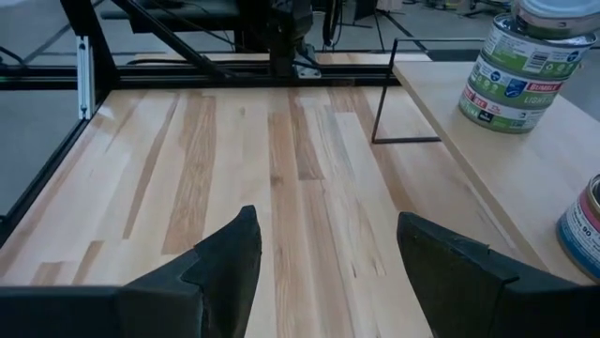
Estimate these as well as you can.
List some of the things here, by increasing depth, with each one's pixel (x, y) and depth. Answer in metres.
green paint can: [520, 54]; 0.275 m
green paint can: [496, 84]; 0.301 m
green paint can: [490, 115]; 0.318 m

